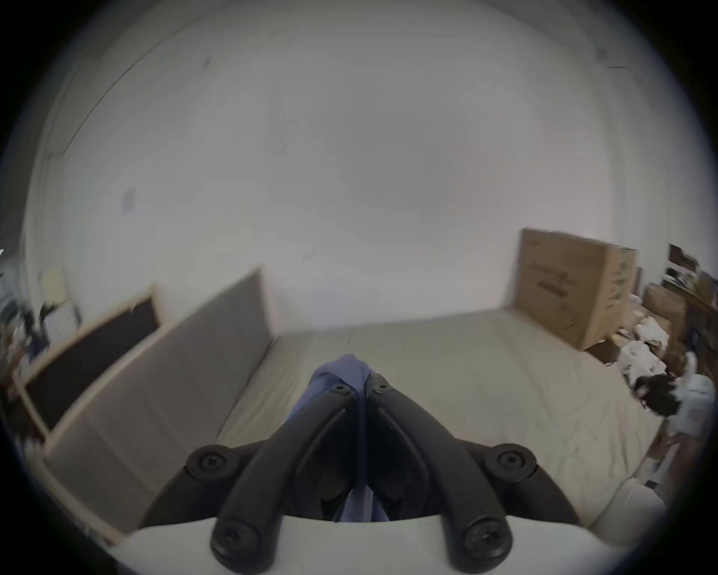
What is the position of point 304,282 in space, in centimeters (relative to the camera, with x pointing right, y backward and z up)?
(-28.4, -107.1, 3.3)

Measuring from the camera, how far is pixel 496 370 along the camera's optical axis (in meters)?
0.68

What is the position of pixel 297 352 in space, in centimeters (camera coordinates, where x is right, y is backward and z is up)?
(-29.5, -95.9, -30.3)

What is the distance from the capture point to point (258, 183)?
35.95 inches

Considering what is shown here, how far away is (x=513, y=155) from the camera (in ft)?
2.85

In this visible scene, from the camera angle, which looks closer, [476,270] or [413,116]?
[413,116]

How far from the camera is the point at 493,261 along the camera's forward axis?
1073 mm

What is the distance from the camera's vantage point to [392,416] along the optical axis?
7.1 cm

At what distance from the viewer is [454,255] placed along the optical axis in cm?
105.7

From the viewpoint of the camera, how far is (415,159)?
2.962ft

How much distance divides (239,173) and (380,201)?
751 mm

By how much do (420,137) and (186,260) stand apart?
58.16 inches

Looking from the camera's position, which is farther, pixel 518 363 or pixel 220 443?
pixel 518 363

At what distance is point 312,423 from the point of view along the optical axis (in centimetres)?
6.8

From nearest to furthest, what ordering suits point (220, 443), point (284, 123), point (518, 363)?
point (220, 443), point (518, 363), point (284, 123)

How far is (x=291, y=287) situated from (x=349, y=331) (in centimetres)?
38.5

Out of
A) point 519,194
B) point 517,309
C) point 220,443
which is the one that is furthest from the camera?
point 517,309

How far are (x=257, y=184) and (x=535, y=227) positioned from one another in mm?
1642

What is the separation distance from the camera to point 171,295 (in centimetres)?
105.5

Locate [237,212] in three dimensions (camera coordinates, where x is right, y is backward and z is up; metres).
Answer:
(-0.634, -0.949, 0.397)

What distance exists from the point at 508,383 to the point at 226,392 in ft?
3.24

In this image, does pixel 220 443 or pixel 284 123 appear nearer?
pixel 220 443

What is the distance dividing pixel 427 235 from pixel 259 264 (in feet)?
2.89
